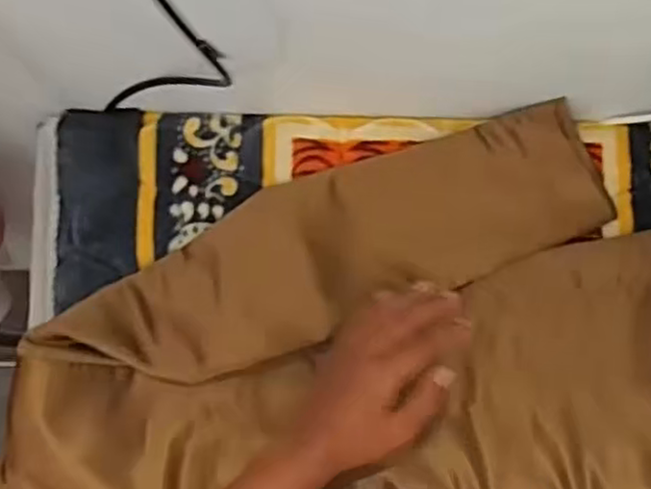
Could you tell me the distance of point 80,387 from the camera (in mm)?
605

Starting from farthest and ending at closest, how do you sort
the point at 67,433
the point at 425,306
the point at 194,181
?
the point at 194,181, the point at 67,433, the point at 425,306

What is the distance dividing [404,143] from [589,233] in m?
0.207

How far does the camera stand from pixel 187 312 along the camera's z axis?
0.625m

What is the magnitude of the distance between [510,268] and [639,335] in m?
0.142

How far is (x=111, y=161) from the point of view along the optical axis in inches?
28.49

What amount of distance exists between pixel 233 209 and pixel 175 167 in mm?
81

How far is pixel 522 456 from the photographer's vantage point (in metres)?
0.579

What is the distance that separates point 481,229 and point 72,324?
389 mm

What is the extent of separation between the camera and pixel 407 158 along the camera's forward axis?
666 millimetres

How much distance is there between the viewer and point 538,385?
0.598 meters

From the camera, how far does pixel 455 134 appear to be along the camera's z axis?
26.35 inches

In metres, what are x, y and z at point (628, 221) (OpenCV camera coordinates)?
(0.305, -0.023, 0.632)

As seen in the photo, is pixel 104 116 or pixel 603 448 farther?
pixel 104 116

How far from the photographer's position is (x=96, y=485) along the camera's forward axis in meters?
0.598

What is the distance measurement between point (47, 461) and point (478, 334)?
0.411 m

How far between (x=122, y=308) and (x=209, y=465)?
168 millimetres

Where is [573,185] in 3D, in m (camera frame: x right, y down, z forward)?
(0.246, -0.058, 0.634)

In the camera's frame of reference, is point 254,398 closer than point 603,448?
No

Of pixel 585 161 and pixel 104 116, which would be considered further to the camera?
pixel 104 116

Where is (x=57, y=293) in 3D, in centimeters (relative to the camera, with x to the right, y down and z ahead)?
(-26.5, 5.4, 69.9)

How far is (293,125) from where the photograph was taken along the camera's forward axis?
69.7 centimetres

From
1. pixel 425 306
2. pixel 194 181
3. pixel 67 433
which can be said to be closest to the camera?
pixel 425 306
